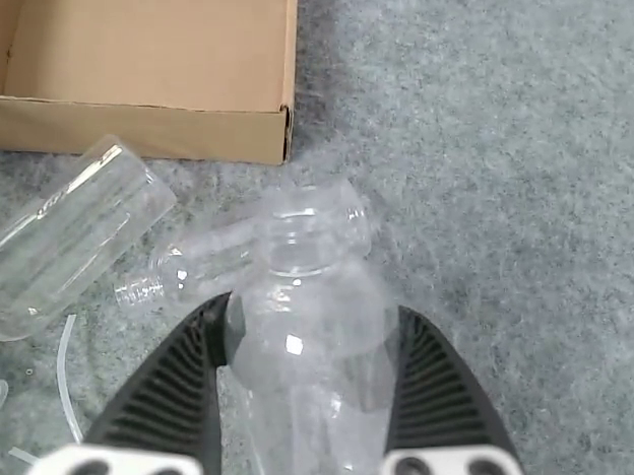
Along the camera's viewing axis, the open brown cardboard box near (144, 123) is 0.210 m out.
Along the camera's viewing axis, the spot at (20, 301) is 0.214 m out.
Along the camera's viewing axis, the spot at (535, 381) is 0.229 m out.
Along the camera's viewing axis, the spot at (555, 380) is 0.231 m out.
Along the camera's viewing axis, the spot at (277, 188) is 0.249 m out.
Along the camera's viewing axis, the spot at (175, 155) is 0.244 m out.
